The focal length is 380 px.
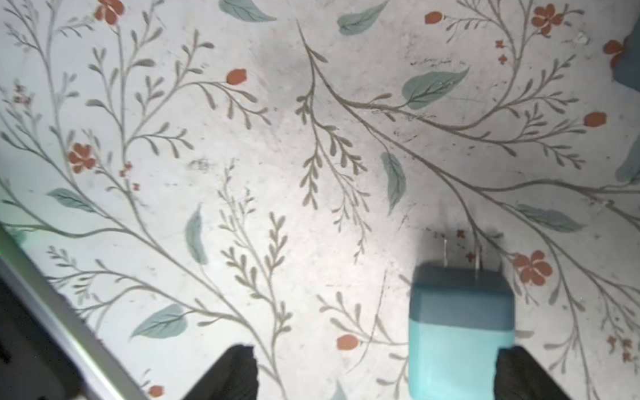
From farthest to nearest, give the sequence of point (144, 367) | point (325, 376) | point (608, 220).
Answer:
point (144, 367)
point (325, 376)
point (608, 220)

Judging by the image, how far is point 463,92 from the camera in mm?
165

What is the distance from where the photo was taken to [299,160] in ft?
0.63

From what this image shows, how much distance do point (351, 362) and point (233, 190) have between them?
0.319ft

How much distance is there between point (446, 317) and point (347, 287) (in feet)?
0.18

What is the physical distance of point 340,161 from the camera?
0.610 ft

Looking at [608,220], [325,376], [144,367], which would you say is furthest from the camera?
[144,367]

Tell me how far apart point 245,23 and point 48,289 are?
173 millimetres

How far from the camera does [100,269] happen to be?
231 mm

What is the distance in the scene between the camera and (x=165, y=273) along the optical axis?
0.22 meters

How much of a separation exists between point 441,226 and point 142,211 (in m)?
0.15

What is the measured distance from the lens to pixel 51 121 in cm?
23.3

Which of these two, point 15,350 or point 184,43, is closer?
point 184,43

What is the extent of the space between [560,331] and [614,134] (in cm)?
8.4

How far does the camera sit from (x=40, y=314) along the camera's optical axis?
24.4cm

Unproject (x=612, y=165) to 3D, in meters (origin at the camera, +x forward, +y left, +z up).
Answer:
(0.148, -0.127, 0.013)

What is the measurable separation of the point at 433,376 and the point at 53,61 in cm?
24.5

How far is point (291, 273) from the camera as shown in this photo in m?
0.20

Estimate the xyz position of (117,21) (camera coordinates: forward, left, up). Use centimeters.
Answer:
(21.6, 10.6, 9.0)

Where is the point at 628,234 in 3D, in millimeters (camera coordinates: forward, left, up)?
(150, -133, -14)

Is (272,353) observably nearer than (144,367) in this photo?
Yes

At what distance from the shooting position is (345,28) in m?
0.18

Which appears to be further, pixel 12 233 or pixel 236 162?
pixel 12 233
